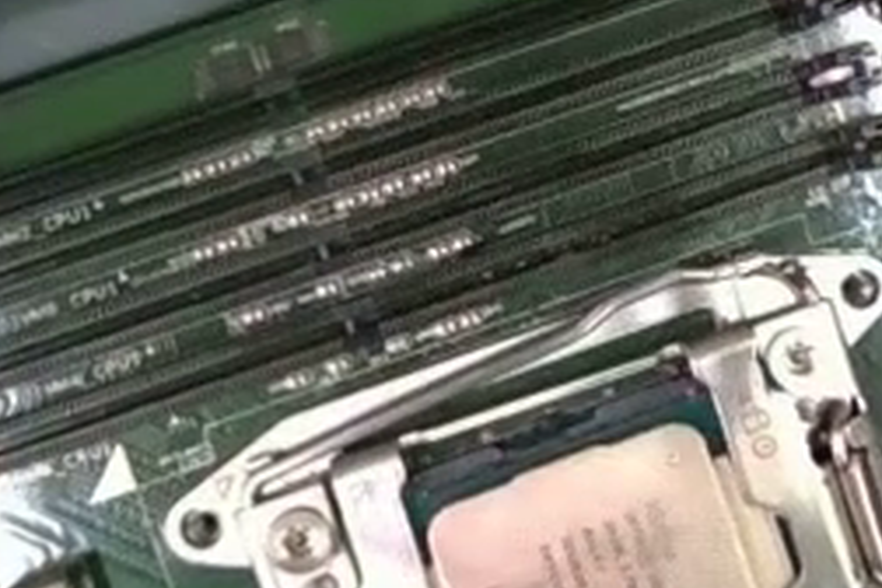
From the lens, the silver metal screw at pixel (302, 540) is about 7.1 inches away.
